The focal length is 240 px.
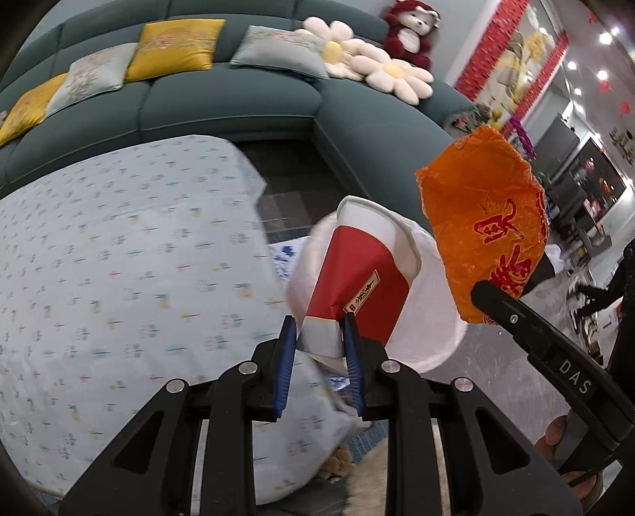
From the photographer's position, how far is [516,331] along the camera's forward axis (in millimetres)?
99

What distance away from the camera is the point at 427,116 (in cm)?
115.0

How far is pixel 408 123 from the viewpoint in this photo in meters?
0.846

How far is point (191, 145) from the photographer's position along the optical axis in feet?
1.269

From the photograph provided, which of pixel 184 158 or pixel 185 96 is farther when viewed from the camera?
pixel 185 96

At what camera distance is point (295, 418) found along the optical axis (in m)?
0.205

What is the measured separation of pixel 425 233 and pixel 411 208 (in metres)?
0.224

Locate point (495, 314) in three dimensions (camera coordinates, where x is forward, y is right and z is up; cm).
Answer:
(11.8, 10.8, -3.5)

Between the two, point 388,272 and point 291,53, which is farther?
point 291,53

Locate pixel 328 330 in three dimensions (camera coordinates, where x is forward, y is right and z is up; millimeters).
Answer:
(109, 5, -33)

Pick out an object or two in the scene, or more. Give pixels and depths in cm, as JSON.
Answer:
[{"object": "white-lined bin", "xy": [433, 318], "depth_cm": 37.4}, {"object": "red paper cup", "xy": [363, 282], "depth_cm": 12.3}]

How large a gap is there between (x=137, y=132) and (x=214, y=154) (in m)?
0.536

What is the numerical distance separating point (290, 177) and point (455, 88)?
4.767ft

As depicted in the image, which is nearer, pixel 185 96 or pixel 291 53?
pixel 185 96

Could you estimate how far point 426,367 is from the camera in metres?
0.242

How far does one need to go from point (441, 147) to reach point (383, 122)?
25.2cm

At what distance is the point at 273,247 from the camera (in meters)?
0.595

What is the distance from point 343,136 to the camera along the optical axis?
29.53 inches
